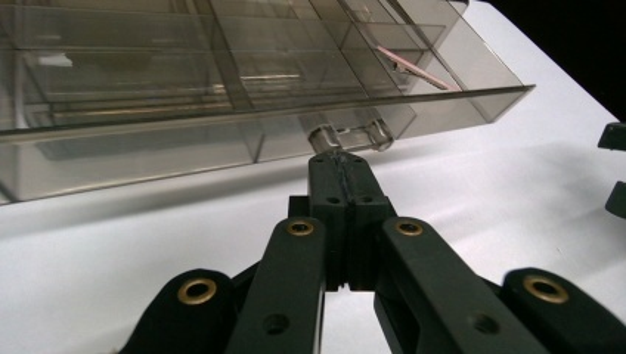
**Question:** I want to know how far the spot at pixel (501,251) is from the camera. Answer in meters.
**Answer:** Roughly 0.229 meters.

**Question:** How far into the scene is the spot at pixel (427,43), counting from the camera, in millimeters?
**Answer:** Roughly 210 millimeters.

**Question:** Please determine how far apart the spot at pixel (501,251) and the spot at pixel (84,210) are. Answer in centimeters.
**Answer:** Roughly 26.1 centimeters.

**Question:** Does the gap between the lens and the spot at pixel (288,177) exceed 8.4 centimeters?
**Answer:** Yes.

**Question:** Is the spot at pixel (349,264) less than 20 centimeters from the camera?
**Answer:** Yes.

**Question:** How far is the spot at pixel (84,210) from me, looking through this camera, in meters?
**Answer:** Roughly 0.159 meters.

